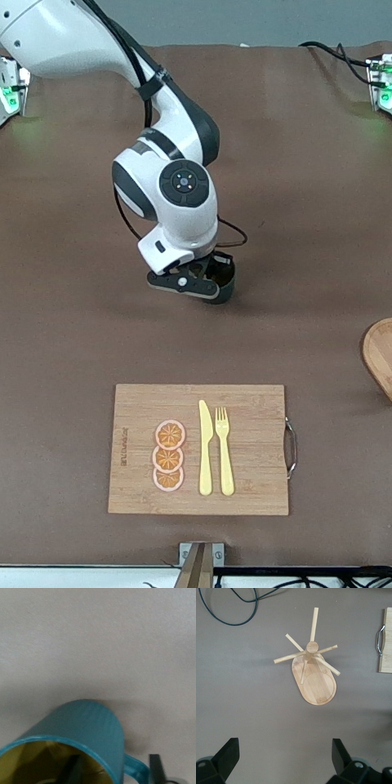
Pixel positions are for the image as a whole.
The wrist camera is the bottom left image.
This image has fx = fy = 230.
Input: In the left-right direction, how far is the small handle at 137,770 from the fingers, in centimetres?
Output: right 1.7 cm
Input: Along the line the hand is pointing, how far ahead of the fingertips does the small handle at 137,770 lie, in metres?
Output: 0.012 m
